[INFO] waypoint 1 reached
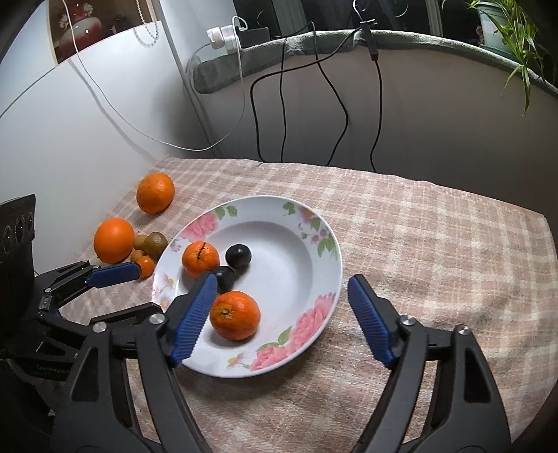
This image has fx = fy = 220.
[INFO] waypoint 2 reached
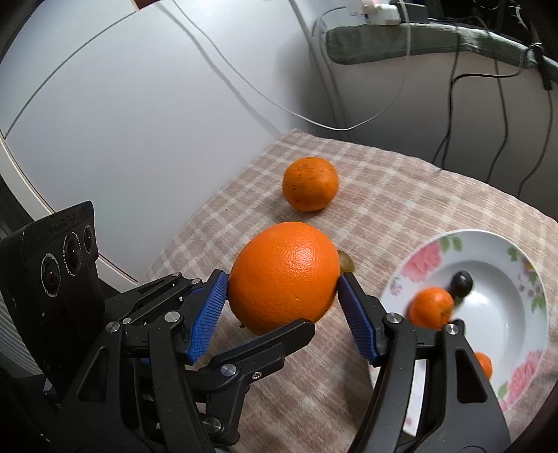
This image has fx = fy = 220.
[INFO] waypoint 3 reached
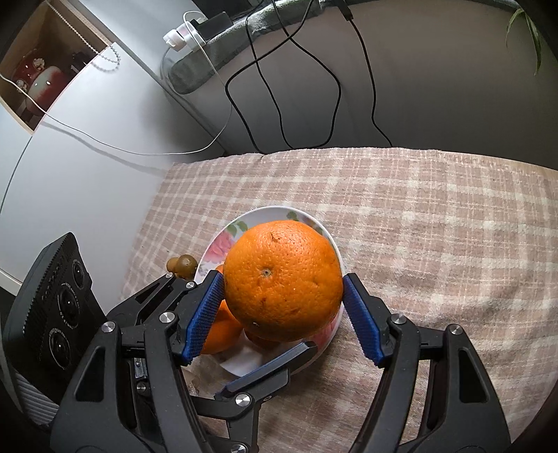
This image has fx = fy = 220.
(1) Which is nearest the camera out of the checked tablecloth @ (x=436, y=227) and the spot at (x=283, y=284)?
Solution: the spot at (x=283, y=284)
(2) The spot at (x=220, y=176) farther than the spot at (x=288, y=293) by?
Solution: 26.5cm
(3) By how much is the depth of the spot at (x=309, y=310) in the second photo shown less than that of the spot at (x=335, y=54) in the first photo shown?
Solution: 16.7cm
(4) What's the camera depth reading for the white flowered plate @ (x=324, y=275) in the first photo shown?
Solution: 15.6cm
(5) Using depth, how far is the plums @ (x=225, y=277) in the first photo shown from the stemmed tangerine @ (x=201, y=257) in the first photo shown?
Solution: 3.0cm
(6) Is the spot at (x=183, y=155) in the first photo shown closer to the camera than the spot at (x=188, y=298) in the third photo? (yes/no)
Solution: no
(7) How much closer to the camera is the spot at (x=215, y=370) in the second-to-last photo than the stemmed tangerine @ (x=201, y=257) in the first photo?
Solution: 12.0cm
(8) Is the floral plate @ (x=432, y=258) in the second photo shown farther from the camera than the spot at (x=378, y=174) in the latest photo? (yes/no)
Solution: no
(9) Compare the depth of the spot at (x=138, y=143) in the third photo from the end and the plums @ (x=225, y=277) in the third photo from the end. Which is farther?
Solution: the spot at (x=138, y=143) in the third photo from the end
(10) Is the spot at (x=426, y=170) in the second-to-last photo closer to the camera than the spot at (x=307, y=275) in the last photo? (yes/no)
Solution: no
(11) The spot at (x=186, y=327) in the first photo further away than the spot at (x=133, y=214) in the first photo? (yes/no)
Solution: no
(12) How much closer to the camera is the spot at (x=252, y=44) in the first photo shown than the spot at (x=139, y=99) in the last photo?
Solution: 6.4cm
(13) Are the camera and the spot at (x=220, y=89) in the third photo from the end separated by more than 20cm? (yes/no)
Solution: yes
